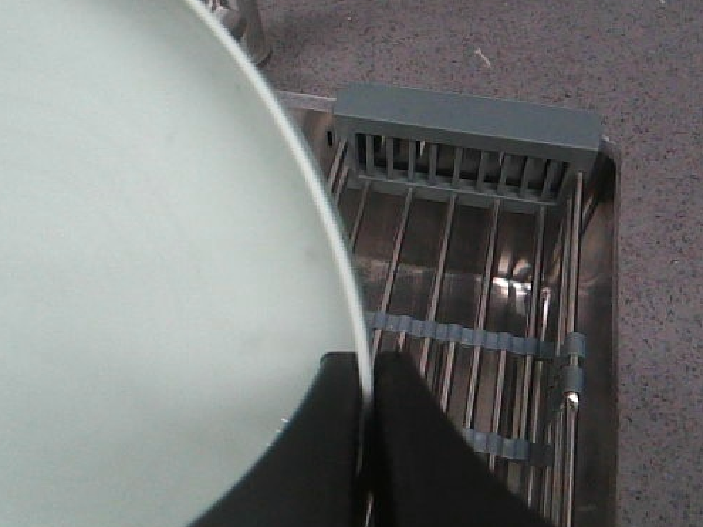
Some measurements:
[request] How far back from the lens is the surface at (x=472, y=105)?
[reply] ~49.2 cm
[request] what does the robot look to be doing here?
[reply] It looks to be moving a pale plate at the sink, maybe to or from the drying rack.
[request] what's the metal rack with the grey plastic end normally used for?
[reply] It's normally used for holding and draining washed dishes over a sink.
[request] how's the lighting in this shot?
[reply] dim and a bit flat
